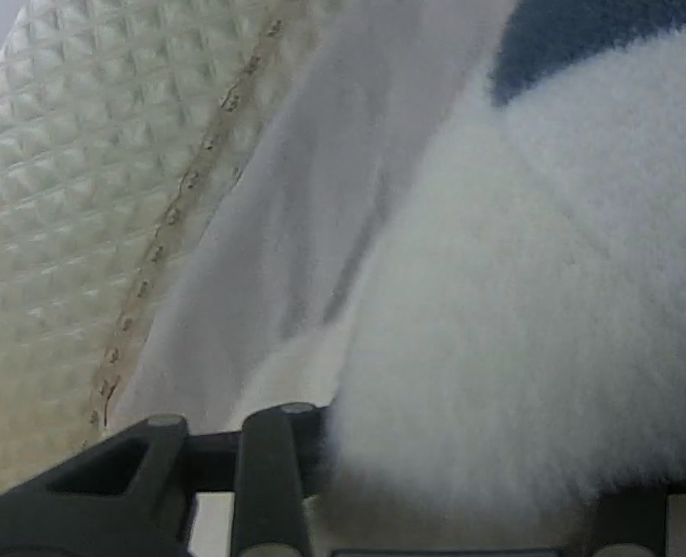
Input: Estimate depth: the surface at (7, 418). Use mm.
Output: The surface at (7, 418) sits about 862 mm away.
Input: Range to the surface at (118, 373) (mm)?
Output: Around 854 mm.
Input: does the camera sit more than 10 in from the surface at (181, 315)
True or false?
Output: true
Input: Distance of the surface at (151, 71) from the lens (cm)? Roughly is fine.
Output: Estimated at 74 cm.
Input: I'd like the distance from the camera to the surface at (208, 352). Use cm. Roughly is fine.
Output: Close to 53 cm.
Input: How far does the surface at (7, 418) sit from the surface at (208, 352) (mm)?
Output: It comes to 575 mm.
